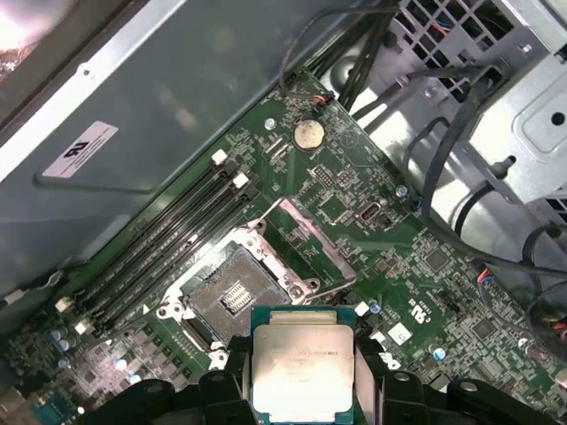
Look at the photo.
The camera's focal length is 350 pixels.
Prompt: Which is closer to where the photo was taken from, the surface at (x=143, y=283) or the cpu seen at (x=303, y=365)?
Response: cpu seen at (x=303, y=365)

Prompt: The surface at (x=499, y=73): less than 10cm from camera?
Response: No.

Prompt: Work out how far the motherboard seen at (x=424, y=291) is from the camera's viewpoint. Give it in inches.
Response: 10

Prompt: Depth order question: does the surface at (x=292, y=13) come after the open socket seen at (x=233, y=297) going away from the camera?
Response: No.

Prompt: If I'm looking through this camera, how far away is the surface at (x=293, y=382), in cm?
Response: 14

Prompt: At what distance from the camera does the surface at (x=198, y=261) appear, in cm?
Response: 25

